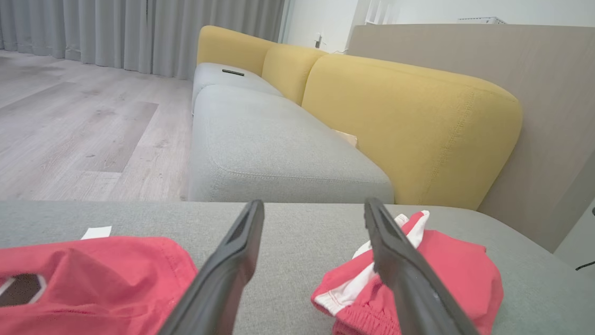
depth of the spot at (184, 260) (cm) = 24.9
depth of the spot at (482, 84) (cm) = 70.5
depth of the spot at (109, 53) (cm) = 303.3
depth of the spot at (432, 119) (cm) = 73.2
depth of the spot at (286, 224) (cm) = 37.0
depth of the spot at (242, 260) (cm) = 7.8
